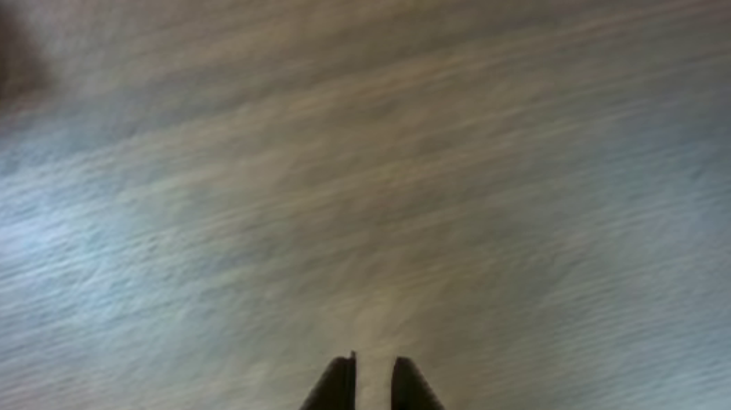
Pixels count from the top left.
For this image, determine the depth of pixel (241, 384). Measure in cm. 12.4
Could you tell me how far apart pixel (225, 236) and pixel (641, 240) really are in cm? 11.3
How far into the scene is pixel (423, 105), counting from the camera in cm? 12.0
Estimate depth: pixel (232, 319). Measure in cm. 12.3
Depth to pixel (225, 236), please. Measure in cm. 12.2
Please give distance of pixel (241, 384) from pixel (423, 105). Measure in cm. 9.1
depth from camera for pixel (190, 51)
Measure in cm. 12.0
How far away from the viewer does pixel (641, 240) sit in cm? 12.0
